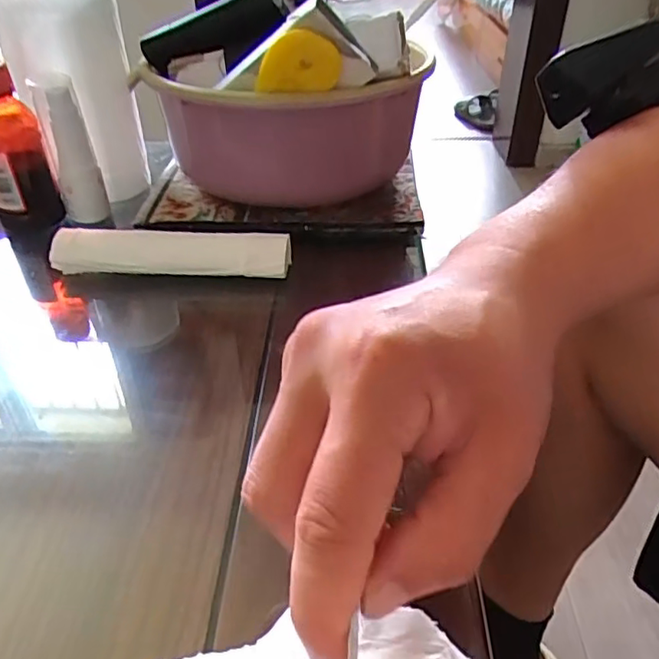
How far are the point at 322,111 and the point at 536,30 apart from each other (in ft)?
4.927

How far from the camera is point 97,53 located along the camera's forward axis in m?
0.402

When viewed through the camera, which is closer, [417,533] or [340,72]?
[417,533]

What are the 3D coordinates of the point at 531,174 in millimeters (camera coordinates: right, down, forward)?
(648, -498, 1886)

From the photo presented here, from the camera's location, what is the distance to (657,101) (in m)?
0.293

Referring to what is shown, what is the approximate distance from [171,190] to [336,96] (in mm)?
158

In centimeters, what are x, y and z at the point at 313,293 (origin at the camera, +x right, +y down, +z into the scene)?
(-1.1, -2.4, 39.1)

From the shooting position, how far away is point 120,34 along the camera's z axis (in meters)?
0.416

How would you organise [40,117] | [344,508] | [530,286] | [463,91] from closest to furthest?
[344,508]
[530,286]
[40,117]
[463,91]

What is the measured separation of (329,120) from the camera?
36.8 cm

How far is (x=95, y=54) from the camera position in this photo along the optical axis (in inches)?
15.76

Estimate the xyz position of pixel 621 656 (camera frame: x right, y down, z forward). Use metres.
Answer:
(0.324, 0.363, 0.653)

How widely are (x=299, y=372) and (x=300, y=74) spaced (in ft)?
0.769

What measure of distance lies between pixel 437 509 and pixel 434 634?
0.051m

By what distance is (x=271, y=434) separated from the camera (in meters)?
0.179

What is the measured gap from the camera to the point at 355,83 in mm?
357

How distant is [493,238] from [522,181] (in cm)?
179.0

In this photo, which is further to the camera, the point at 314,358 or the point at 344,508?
the point at 314,358

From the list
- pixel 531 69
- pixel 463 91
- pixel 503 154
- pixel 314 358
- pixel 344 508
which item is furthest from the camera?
pixel 463 91

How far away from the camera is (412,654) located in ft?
0.596

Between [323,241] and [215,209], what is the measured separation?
8.2 cm

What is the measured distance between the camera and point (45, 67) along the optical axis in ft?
1.290

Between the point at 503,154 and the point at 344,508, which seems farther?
the point at 503,154
